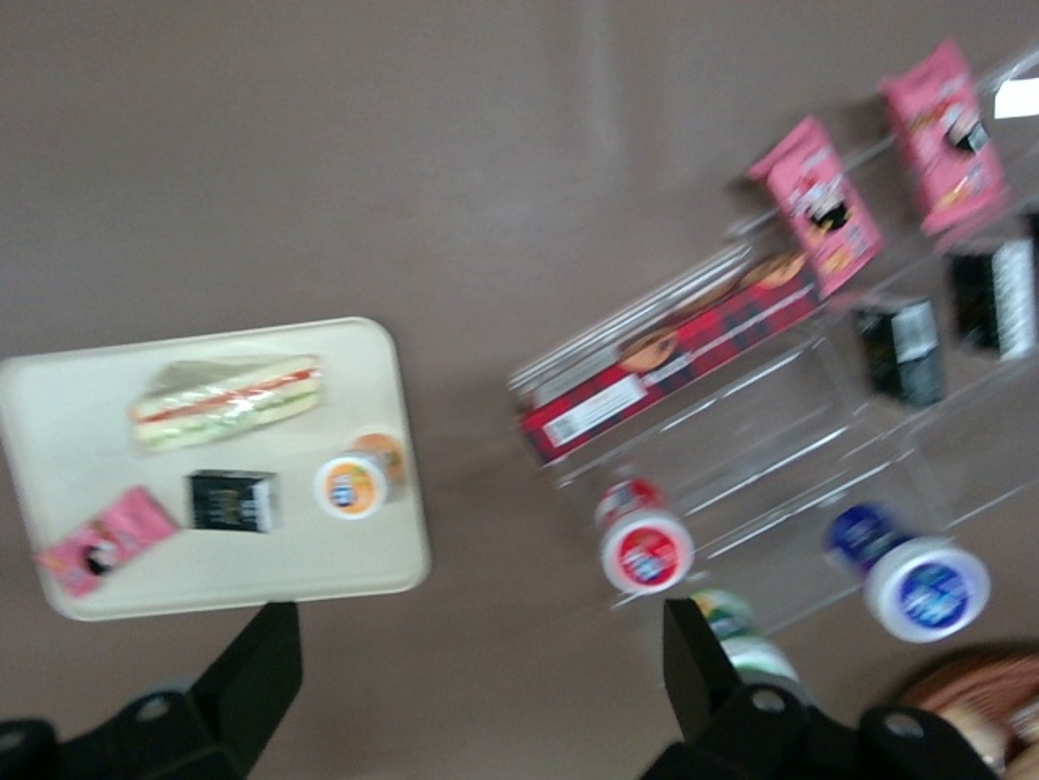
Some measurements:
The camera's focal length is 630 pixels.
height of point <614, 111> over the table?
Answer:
roughly 0.0 cm
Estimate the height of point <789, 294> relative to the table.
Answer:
roughly 11.1 cm
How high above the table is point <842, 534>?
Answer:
roughly 16.8 cm
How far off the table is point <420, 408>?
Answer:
roughly 0.0 cm
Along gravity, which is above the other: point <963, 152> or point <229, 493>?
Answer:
point <963, 152>
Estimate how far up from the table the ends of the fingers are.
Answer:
roughly 42.0 cm
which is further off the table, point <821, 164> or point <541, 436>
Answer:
point <541, 436>
